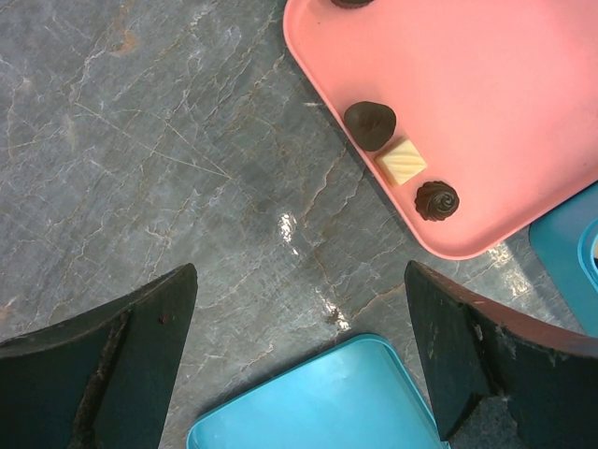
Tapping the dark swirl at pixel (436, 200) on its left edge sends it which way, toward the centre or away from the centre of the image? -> Away from the centre
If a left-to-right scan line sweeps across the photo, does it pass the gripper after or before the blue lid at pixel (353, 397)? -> Before
